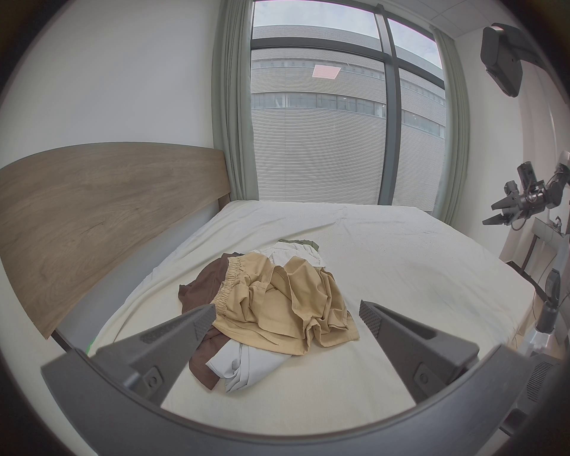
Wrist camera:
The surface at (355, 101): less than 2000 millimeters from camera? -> Yes.
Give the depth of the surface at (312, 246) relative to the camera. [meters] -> ~0.62 meters.
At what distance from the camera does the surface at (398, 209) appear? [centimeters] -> ~126 centimeters.
